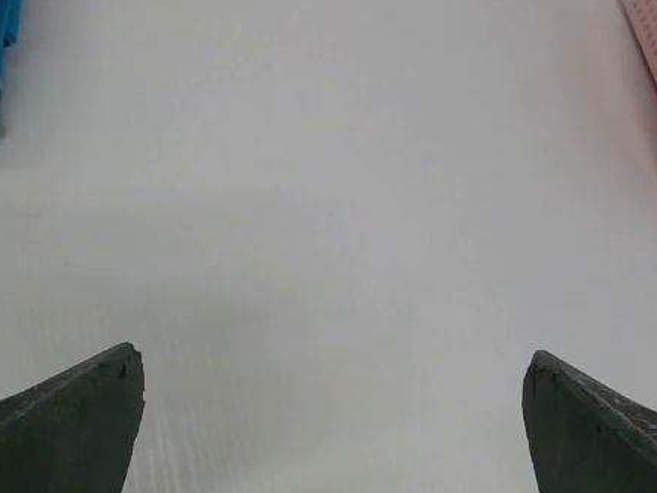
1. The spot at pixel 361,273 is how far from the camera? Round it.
around 38 centimeters
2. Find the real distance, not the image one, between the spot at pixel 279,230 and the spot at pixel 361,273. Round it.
around 5 centimeters
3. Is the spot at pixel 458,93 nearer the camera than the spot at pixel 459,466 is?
no
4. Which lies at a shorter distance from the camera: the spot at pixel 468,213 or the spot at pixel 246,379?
the spot at pixel 246,379
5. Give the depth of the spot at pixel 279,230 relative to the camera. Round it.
around 36 centimeters
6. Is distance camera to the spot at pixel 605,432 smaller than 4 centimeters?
no
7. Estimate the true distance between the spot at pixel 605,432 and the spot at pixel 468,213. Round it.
around 35 centimeters
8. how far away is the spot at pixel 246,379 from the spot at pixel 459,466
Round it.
around 13 centimeters
